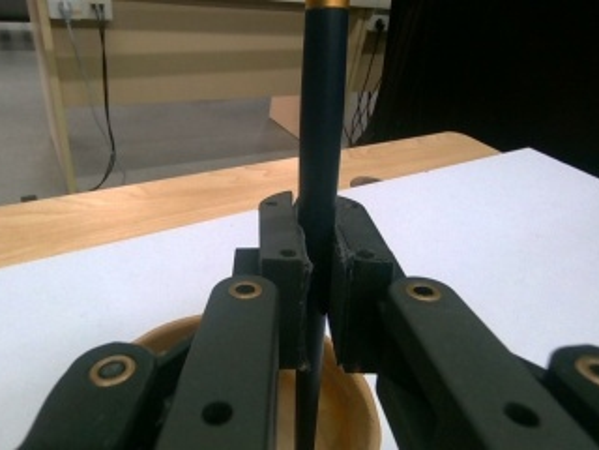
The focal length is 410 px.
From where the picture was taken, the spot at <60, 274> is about 8.9 inches away.
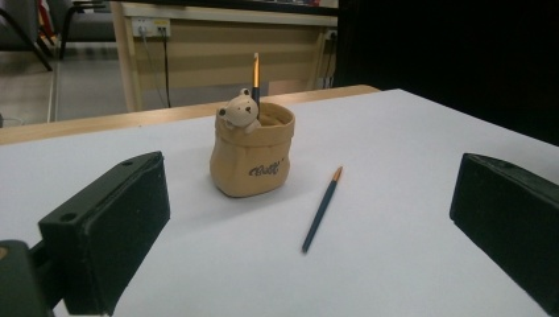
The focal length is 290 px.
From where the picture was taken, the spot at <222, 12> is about 58.0 inches away.
